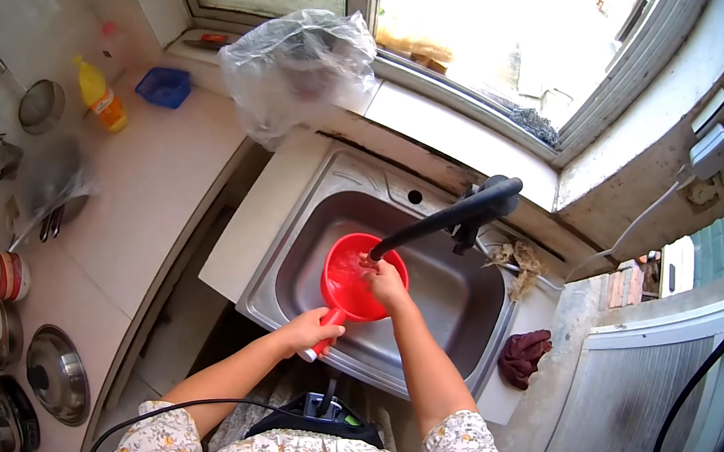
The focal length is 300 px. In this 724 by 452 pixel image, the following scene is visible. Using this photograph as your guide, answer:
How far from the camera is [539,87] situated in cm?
239.1

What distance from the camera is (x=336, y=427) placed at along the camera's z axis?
0.38 metres

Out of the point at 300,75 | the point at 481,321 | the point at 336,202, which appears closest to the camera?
the point at 300,75

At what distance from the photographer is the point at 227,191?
990mm

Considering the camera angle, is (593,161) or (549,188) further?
(549,188)

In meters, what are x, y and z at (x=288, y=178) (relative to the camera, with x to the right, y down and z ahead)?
(-0.151, -0.098, 0.606)

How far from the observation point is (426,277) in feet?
2.62

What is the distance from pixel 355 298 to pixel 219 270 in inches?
11.32

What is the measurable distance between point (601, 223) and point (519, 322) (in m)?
0.27

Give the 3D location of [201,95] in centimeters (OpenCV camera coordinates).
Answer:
(-43.1, -36.0, 68.2)

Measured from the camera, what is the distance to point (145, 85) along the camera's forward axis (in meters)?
0.63

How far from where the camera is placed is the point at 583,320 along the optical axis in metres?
1.37

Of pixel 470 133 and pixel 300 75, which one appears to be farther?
pixel 470 133

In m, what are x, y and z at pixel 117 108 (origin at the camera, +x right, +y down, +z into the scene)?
(-0.626, -0.307, 0.540)

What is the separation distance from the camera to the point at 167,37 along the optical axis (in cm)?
54.3

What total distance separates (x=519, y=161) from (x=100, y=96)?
98.2cm

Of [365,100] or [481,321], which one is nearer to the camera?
[365,100]

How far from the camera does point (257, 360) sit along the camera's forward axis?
37.7 cm

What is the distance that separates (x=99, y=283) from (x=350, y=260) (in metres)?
0.61

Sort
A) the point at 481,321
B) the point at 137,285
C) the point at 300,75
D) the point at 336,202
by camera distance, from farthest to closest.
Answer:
the point at 336,202, the point at 481,321, the point at 137,285, the point at 300,75

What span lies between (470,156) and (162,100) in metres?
0.80

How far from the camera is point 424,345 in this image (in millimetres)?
403

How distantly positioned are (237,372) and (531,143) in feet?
2.20
